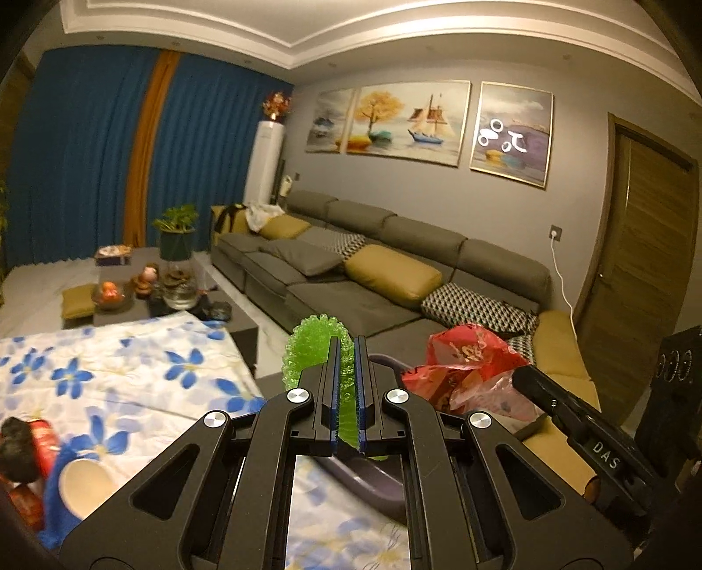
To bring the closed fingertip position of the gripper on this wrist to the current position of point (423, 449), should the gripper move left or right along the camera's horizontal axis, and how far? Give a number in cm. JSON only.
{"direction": "right", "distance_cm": 1.8}

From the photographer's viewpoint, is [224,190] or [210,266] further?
[224,190]

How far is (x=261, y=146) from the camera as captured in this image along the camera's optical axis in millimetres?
2794

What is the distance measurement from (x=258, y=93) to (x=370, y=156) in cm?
184.7

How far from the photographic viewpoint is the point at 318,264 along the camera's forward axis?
1792 millimetres

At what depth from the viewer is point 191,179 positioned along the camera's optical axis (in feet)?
8.347

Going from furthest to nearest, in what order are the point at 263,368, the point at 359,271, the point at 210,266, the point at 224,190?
the point at 224,190 → the point at 210,266 → the point at 359,271 → the point at 263,368

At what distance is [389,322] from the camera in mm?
1361

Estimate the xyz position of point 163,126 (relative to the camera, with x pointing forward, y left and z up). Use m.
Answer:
(2.028, 1.994, 1.652)

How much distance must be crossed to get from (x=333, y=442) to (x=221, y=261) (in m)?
2.542

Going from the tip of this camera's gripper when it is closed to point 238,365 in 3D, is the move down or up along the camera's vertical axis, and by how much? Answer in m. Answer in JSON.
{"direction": "down", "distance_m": 0.121}

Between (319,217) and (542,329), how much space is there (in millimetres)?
2057

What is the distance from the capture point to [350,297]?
156.7cm

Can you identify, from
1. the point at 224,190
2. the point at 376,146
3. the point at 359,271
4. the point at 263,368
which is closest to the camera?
the point at 263,368

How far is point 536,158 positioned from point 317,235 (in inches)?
70.57

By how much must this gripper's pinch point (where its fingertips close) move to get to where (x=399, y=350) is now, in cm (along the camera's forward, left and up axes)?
(95.7, -21.7, -26.7)

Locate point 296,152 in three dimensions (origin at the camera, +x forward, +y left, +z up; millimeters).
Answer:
(2969, 630, 1544)

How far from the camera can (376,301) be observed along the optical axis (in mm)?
1595

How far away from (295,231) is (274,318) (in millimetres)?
877

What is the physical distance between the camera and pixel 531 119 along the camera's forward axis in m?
1.291

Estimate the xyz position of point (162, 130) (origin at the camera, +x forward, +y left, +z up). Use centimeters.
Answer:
(203.1, 201.2, 161.7)

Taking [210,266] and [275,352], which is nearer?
[275,352]

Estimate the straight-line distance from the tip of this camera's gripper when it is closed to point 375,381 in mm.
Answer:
46

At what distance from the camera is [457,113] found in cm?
166.2

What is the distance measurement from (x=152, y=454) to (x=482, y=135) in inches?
87.85

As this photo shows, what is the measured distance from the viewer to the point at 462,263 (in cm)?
162.8

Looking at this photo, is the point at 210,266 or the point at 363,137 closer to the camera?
the point at 363,137
